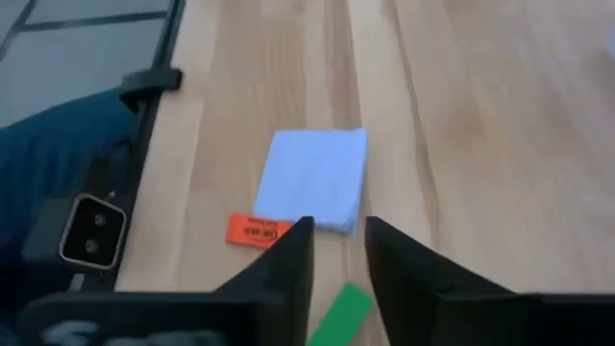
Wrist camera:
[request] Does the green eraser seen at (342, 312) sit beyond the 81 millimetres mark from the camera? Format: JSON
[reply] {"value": true}
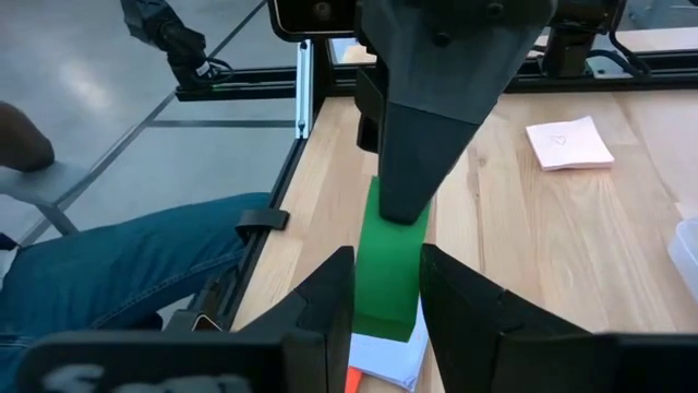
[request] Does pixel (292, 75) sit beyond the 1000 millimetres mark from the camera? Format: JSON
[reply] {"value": false}
